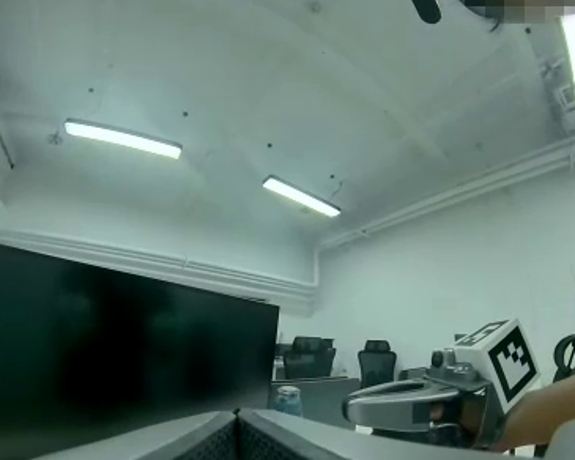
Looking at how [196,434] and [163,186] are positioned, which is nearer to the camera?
[196,434]

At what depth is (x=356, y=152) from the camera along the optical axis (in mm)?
3309

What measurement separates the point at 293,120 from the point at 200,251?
2.266 m

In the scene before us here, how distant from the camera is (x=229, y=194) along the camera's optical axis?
4003 mm

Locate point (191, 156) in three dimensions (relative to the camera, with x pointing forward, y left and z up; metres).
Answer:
(3.215, 1.291, 1.077)

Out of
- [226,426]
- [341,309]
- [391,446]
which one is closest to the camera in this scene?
[391,446]

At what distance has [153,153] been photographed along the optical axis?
3.061m

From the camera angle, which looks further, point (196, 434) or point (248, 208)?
point (248, 208)

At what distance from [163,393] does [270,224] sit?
13.777 ft

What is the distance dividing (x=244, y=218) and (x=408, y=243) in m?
2.657

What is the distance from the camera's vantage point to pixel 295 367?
2.479 meters

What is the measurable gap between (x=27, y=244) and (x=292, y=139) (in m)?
3.798

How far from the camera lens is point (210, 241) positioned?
3.708 metres

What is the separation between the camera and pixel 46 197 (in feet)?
7.855

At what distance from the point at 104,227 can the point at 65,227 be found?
57.2 centimetres

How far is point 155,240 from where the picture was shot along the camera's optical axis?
319.3 cm

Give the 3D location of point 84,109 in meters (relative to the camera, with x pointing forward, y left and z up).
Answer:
(2.220, 2.288, 1.642)

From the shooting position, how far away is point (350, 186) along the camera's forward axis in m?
3.929

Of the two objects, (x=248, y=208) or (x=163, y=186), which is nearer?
(x=163, y=186)

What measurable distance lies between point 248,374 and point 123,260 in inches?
130.09

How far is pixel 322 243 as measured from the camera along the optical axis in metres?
4.759

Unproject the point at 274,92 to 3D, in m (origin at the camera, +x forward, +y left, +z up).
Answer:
(2.548, 0.086, 1.490)

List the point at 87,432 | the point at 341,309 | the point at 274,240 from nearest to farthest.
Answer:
the point at 87,432
the point at 341,309
the point at 274,240
